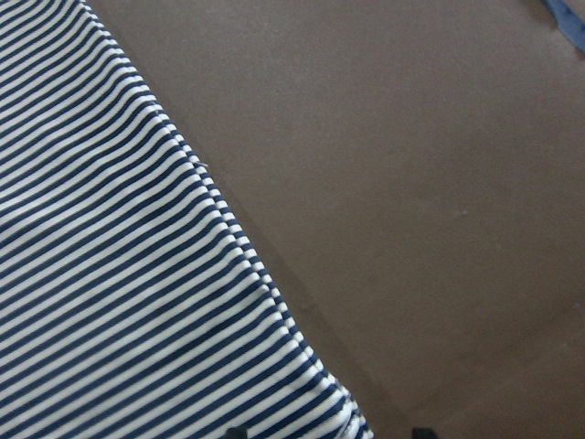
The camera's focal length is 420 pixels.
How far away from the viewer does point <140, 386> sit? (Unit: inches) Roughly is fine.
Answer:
7
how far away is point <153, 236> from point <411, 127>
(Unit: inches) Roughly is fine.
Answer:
5
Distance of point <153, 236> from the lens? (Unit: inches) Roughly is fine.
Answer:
7
